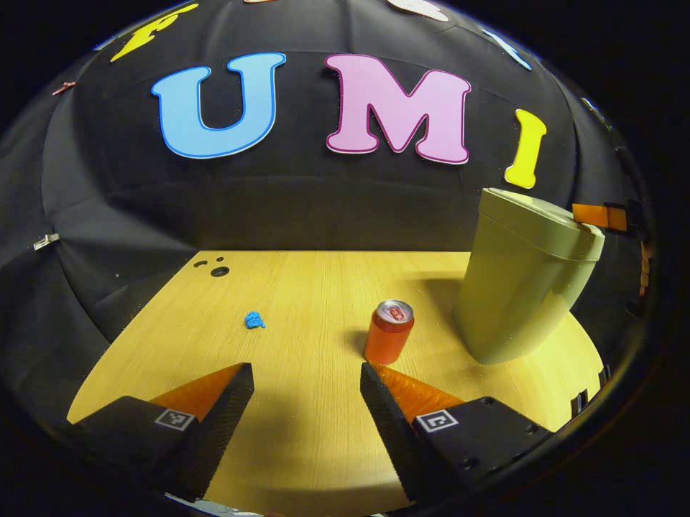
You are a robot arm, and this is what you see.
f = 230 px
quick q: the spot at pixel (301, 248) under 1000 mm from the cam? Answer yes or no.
Yes.
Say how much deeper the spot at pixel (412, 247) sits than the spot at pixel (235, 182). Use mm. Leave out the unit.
176
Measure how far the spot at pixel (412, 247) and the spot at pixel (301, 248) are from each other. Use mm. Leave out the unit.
325
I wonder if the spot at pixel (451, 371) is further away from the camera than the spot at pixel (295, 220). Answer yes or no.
No.
